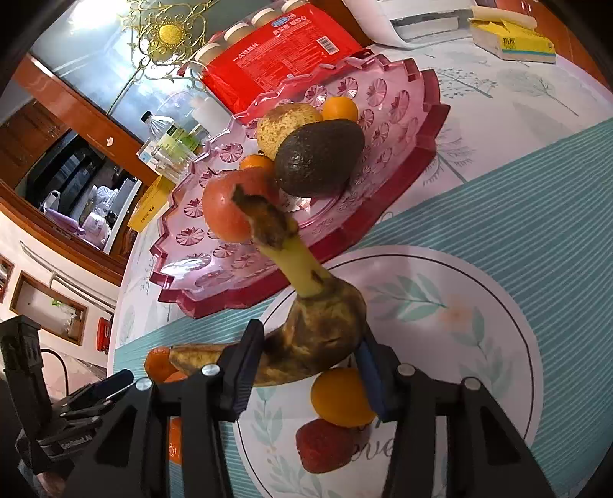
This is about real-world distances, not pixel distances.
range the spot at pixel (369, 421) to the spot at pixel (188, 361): 11 cm.
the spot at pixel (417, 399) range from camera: 6 cm.
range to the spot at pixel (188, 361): 12 cm.
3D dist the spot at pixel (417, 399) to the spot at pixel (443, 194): 13 cm.
